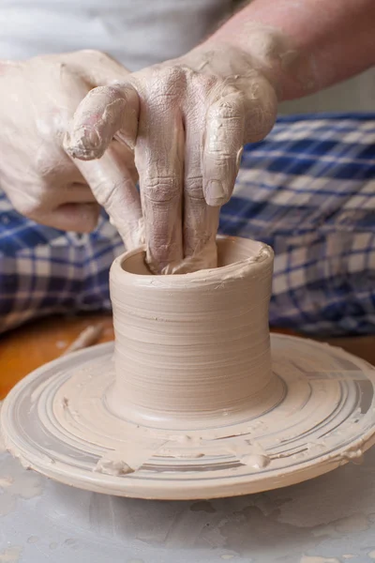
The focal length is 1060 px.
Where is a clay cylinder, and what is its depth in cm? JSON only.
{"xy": [190, 337], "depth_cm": 57.9}
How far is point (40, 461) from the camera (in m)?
0.562
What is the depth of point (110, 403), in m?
0.618
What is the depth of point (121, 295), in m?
0.594
